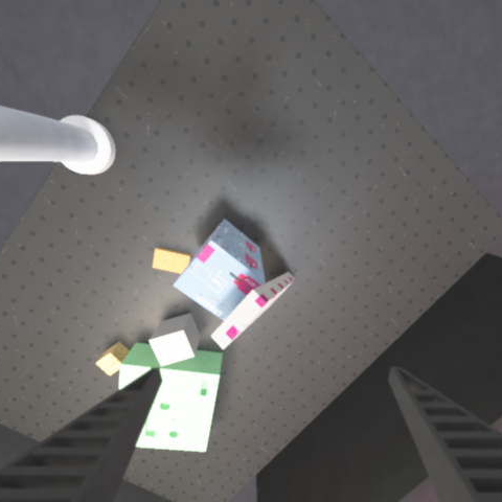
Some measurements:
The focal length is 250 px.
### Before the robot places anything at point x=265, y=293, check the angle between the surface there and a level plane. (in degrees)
89

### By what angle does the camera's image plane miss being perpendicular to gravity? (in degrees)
15

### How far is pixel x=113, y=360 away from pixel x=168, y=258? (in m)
0.236

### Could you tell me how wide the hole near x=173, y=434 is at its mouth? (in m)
0.020

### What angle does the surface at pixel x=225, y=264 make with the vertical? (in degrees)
90

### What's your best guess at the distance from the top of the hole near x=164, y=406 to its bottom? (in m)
0.014

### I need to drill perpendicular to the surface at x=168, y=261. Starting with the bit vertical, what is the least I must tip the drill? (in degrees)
0

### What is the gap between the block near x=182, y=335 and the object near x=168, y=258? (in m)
0.089

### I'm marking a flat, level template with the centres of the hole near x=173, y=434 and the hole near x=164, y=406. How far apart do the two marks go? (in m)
0.075

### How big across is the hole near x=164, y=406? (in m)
0.022

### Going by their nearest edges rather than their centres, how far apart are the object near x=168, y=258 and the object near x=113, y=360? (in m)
0.191

